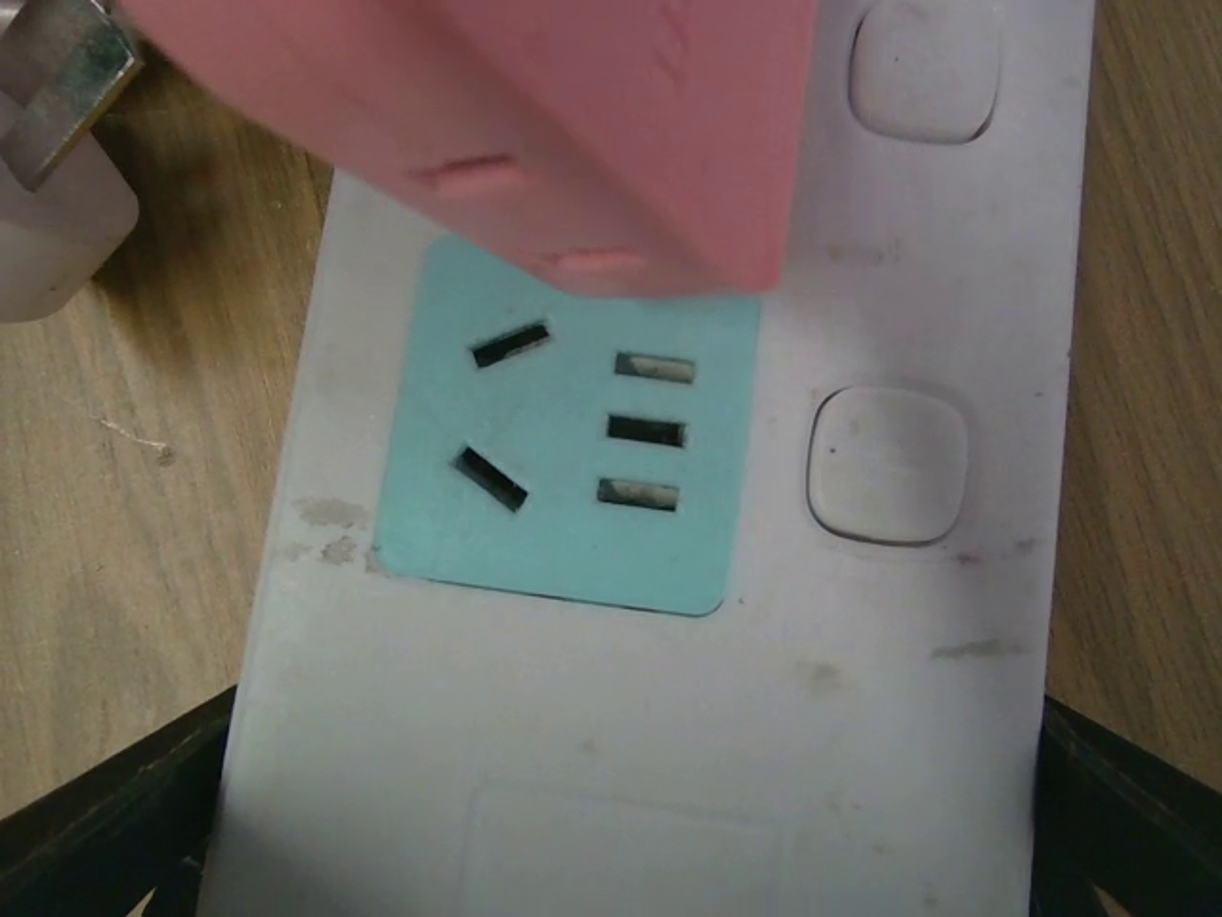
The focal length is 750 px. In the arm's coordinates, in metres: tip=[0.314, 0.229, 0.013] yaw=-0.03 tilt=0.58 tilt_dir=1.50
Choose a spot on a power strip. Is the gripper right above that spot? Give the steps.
Power strip: at (812, 746)
Spot straight below the gripper: (617, 718)
Gap right in the image ≈ 0.018 m
Gap up in the image ≈ 0.003 m
Image right, in the arm's axes = (cos(yaw), sin(yaw)) = (cos(-0.03), sin(-0.03)) = (1.000, -0.030)
Image up, in the arm's axes = (-sin(yaw), cos(yaw)) = (0.030, 1.000)
Move = gap right × image right + gap up × image up = 0.018 × (1.000, -0.030) + 0.003 × (0.030, 1.000) = (0.018, 0.002) m
New position = tip + move = (0.314, 0.229) + (0.018, 0.002) = (0.332, 0.231) m
Distance to move = √(0.018² + 0.002²) = 0.018 m
Lined up (within 0.02 m)? 0.018 < 0.02, so yes
